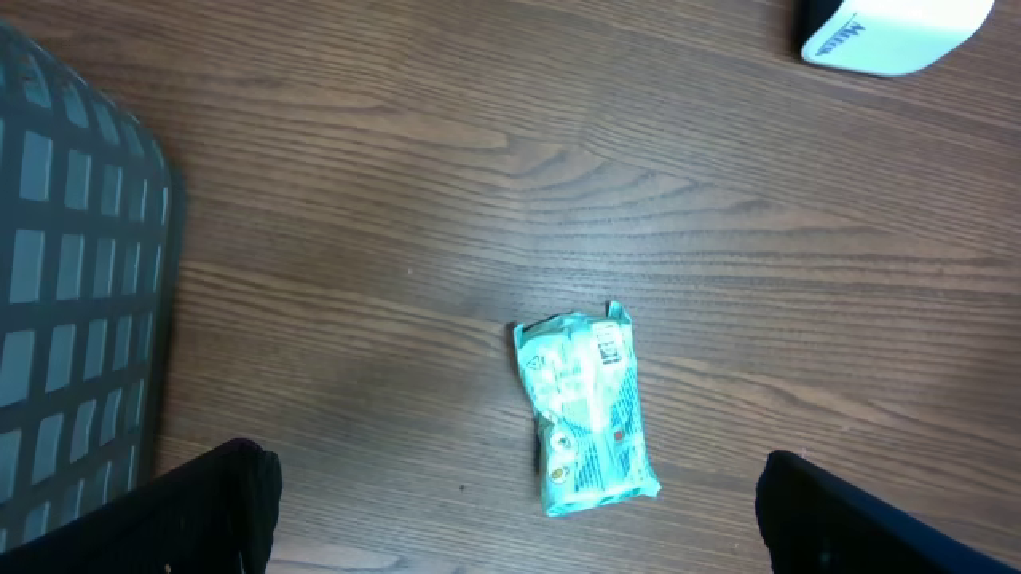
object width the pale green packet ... 65 millimetres
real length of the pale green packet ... 118 millimetres
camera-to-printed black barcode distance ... 325 millimetres
